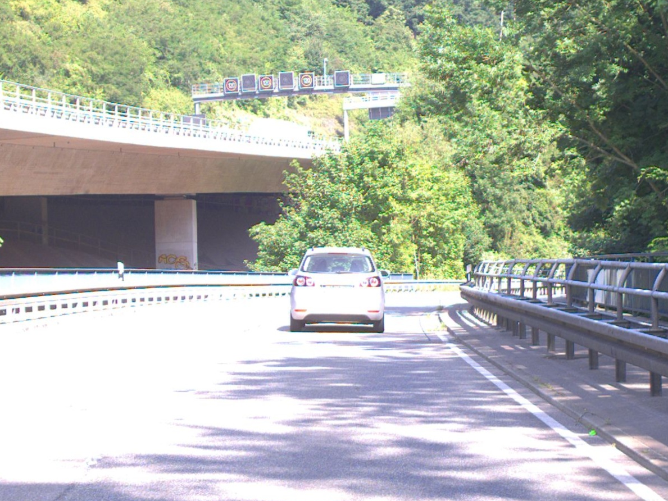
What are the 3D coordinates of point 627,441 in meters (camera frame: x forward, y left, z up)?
(14.06, -2.15, -1.39)

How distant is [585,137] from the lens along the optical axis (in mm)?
46843

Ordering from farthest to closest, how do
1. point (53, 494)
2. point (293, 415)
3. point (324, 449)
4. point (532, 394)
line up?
point (532, 394) → point (293, 415) → point (324, 449) → point (53, 494)

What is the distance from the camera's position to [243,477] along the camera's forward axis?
1239 centimetres

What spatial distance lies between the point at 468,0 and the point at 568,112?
3.58m

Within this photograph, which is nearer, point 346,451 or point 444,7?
point 346,451

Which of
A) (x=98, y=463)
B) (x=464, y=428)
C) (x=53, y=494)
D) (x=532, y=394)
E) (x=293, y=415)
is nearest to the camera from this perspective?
(x=53, y=494)

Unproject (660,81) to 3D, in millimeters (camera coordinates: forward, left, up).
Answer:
(46461, -7888, 4060)

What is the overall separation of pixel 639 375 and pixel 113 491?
889 cm

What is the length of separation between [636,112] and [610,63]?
2197mm

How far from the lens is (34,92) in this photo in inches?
2851

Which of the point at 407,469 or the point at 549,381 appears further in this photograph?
the point at 549,381

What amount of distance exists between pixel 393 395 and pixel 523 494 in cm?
761

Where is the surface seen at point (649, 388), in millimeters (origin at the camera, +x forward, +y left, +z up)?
(18453, -3030, -1319)

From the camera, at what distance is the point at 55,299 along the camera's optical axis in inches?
1517

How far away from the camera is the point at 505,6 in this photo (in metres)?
45.5

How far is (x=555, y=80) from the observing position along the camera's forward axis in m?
46.4

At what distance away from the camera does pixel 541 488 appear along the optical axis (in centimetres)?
1179

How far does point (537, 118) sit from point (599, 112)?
68.4 inches

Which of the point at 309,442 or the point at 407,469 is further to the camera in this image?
the point at 309,442

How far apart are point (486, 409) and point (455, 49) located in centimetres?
2844

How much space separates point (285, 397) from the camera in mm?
18758

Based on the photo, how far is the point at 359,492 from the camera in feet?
38.2
